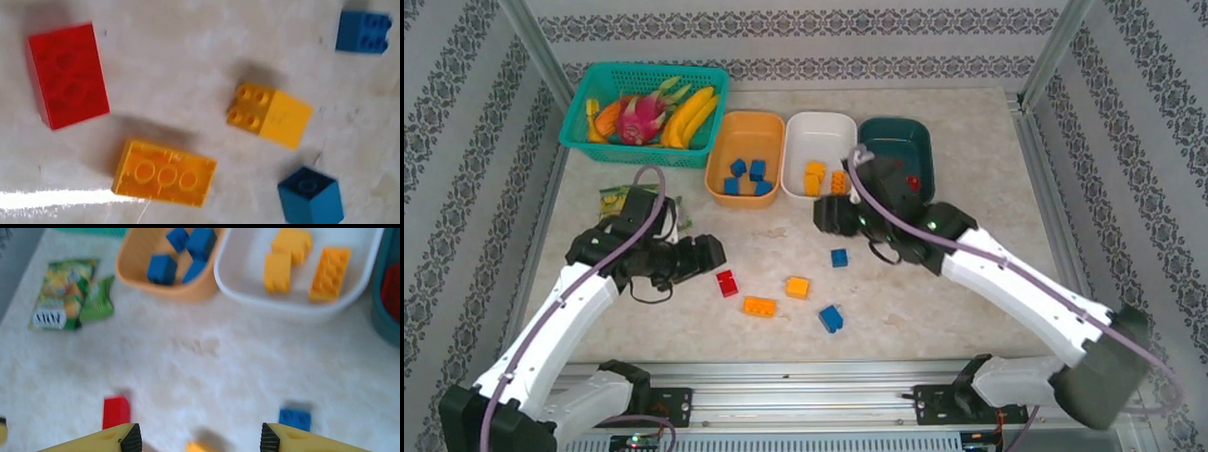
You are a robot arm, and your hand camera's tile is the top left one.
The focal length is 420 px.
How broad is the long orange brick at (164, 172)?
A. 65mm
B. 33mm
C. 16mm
B
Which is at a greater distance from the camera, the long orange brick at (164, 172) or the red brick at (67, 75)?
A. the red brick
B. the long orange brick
B
